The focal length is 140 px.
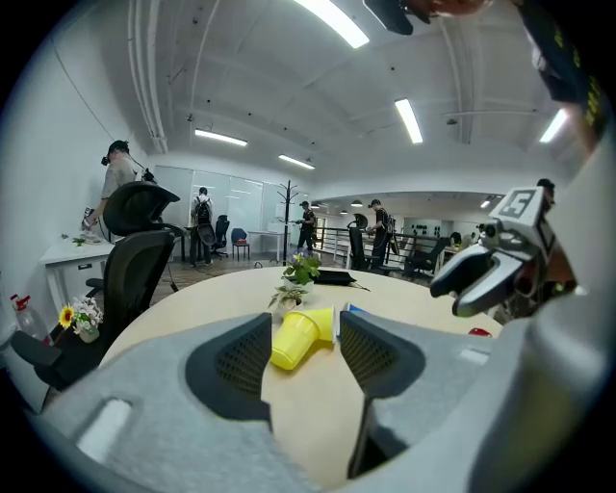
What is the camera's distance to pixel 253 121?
296.9 centimetres

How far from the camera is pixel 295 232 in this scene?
16.662 feet

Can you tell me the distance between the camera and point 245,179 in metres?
4.08

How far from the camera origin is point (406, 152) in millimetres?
3036

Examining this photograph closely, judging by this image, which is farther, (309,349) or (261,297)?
(261,297)

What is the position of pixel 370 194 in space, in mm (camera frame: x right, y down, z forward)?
(1895, -1471, 4069)

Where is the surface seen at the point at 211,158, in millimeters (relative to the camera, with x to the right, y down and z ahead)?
(-2696, -2377, 3322)

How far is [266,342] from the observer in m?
0.10

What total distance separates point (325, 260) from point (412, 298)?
3902 mm

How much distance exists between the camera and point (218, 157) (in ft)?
11.32

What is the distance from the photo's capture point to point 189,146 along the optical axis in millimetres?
2843

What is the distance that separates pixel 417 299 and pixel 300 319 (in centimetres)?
46.4

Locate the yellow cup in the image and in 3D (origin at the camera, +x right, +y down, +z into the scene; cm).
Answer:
(296, 337), at (-1.6, 14.6, 20.0)

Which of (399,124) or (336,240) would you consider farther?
(336,240)

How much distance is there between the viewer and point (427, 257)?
2.83 m

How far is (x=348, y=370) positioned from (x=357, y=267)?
4.682 feet

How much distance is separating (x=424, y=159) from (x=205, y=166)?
5770 mm

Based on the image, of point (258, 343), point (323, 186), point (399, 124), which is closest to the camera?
point (258, 343)
